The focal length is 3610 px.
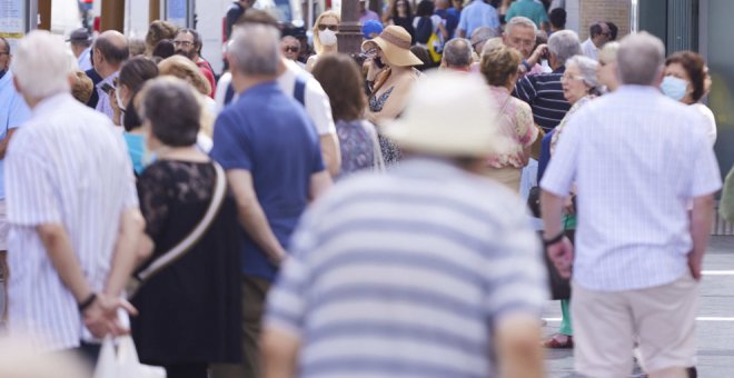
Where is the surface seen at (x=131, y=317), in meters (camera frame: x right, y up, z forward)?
(-0.91, -0.50, 13.92)

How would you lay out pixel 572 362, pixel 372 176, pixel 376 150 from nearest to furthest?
1. pixel 372 176
2. pixel 376 150
3. pixel 572 362

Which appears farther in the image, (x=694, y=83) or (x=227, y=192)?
(x=694, y=83)

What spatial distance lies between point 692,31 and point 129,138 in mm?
20895

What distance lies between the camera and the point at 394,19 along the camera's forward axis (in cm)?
5075

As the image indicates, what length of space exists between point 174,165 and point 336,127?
12.5 ft

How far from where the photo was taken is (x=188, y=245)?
13594 mm

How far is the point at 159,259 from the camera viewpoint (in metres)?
13.6

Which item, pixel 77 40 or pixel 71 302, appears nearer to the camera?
pixel 71 302

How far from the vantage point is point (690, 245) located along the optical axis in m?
14.6

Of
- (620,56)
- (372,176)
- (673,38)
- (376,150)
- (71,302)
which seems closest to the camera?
(372,176)

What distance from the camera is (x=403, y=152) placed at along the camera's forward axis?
21.6 meters

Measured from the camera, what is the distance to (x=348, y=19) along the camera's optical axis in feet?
106

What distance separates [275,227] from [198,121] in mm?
881

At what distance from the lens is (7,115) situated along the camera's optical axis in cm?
2278

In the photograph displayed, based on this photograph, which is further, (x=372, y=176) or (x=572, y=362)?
(x=572, y=362)

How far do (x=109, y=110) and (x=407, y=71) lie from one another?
201 cm

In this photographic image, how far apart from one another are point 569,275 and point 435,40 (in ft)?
109

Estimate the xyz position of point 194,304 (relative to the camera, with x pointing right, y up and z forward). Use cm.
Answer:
(-66, -44, 1372)

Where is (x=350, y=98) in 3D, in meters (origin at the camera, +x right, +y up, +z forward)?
(-0.08, 0.43, 17.23)

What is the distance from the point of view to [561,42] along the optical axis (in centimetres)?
2377

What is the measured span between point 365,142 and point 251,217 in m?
3.18

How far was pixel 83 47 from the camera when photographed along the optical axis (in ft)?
104
